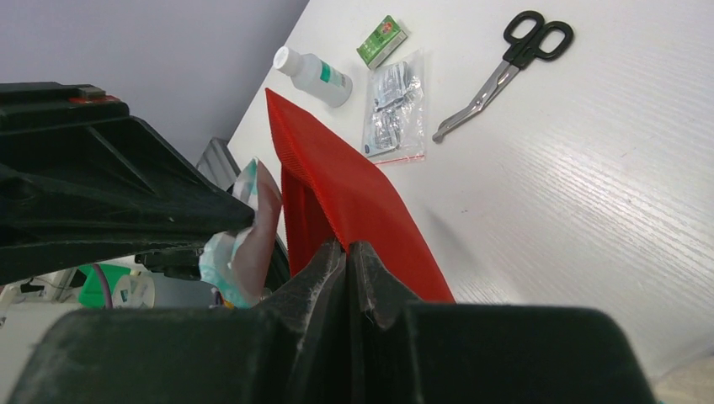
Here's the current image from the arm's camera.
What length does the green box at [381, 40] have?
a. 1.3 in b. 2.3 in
b
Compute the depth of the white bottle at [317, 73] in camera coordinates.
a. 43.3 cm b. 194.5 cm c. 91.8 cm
a
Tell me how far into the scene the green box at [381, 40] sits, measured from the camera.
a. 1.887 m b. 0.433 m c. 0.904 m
b
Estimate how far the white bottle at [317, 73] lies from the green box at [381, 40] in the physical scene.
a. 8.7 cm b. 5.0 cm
a
